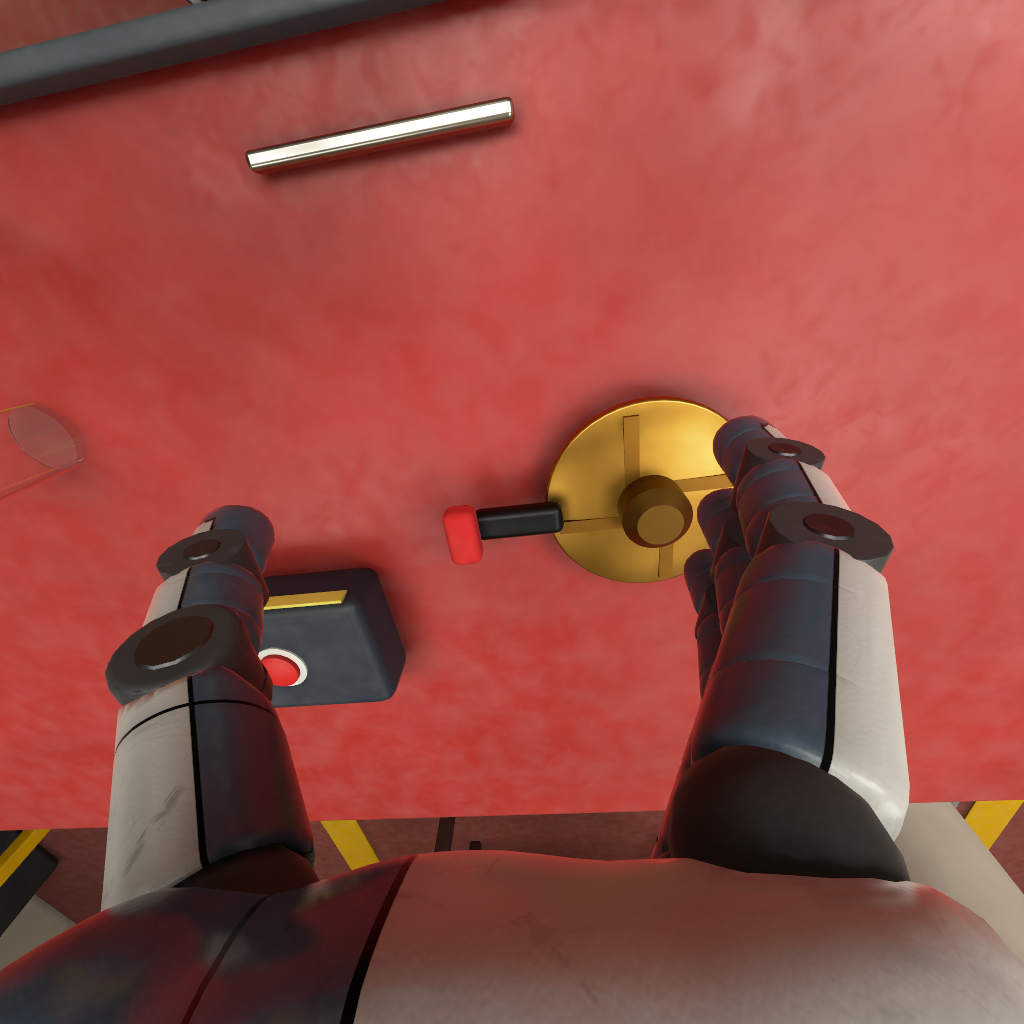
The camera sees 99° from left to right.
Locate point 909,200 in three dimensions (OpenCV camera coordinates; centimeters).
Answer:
(26.8, -21.0, 29.3)

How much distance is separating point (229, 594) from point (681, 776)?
96mm

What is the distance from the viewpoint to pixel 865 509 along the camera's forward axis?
1.322ft

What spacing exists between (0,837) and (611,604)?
13.025 feet

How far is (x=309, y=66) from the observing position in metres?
0.275

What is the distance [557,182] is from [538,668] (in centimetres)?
46.9

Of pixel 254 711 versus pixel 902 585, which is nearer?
pixel 254 711

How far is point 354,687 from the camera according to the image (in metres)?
0.447

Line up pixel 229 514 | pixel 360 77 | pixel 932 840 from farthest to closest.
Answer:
pixel 932 840 → pixel 360 77 → pixel 229 514

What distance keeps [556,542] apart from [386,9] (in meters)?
0.390

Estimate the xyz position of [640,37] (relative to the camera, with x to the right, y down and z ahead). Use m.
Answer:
(0.077, -0.286, 0.262)

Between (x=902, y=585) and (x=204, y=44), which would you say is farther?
(x=902, y=585)

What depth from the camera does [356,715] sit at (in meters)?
0.578

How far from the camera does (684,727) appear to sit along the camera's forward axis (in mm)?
560

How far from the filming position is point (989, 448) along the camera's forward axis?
14.60 inches

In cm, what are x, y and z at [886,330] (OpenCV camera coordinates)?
(28.5, -13.8, 33.1)

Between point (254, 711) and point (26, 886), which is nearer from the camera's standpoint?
point (254, 711)

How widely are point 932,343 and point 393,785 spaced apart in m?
0.802

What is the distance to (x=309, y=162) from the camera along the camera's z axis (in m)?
0.290

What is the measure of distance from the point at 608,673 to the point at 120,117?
0.635m

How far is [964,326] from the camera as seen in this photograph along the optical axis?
328 millimetres

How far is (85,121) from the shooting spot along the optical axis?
0.961 ft

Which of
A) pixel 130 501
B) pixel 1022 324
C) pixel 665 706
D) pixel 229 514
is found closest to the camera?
pixel 229 514
